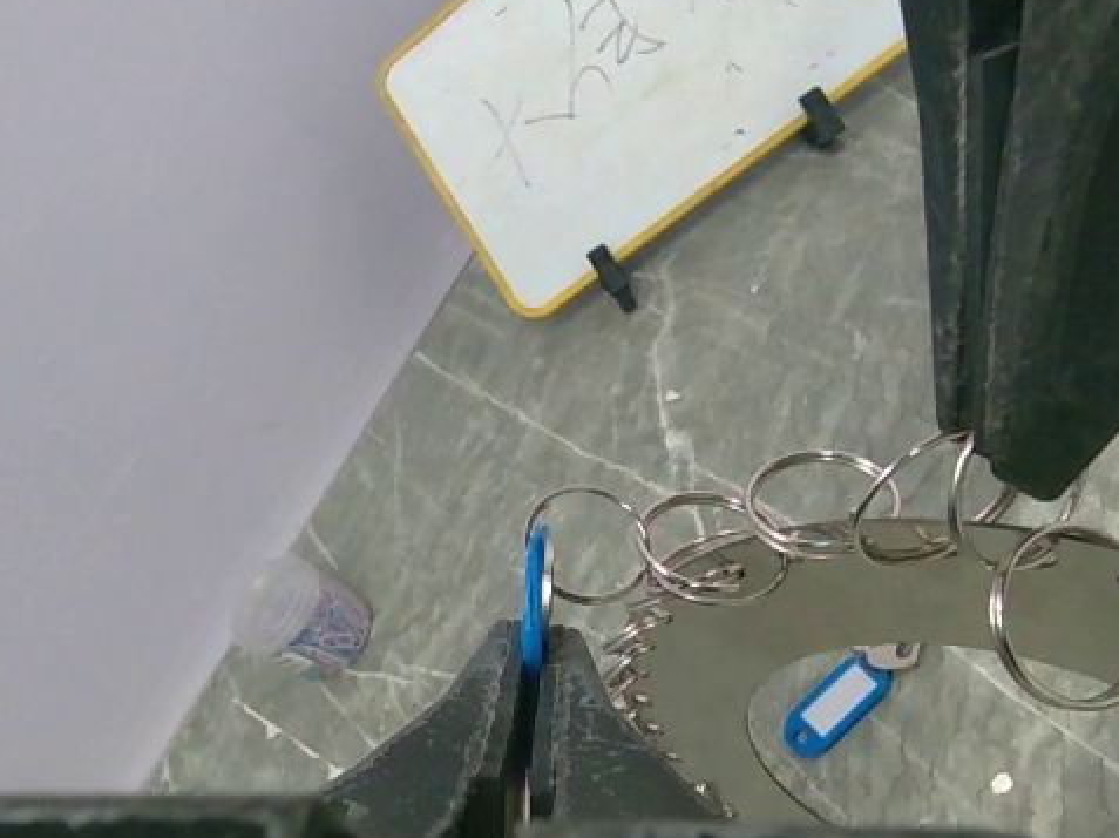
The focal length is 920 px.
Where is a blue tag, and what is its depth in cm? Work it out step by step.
Location: (855, 686)
Edges: (792, 750), (875, 667)
Span in the image = √((875 - 792)² + (750 - 667)²) = 117 px
Physical span ≈ 4.6 cm
Distance from the camera = focal length · physical span / span in the image = 920 · 4.6 / 117 = 36.2 cm
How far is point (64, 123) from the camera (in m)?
0.519
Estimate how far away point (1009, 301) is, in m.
0.093
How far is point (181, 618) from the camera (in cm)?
62.5
